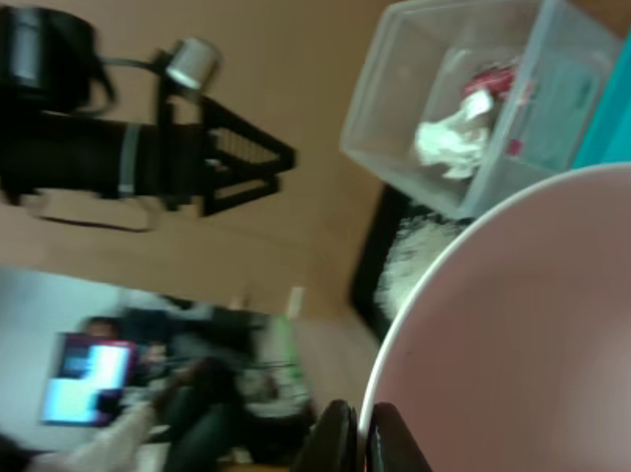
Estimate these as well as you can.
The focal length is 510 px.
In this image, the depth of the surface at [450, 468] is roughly 123mm.
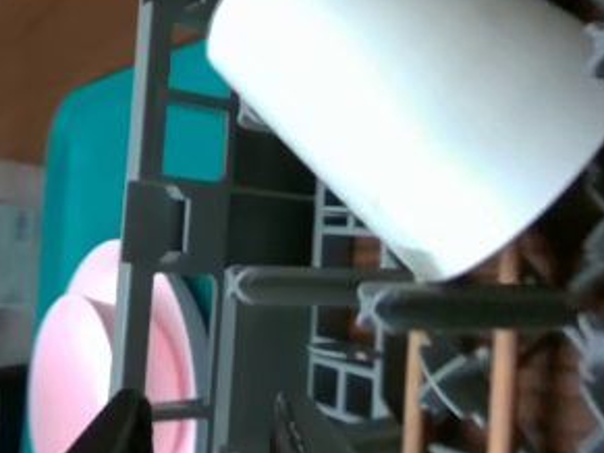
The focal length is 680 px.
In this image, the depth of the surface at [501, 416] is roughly 220mm.
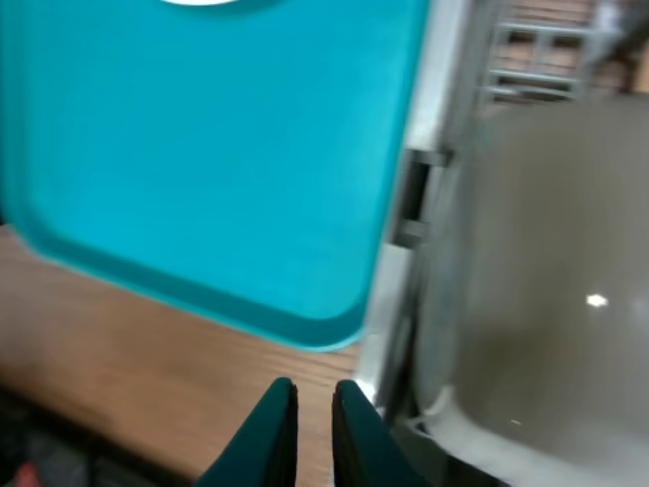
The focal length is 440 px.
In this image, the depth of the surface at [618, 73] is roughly 184mm.
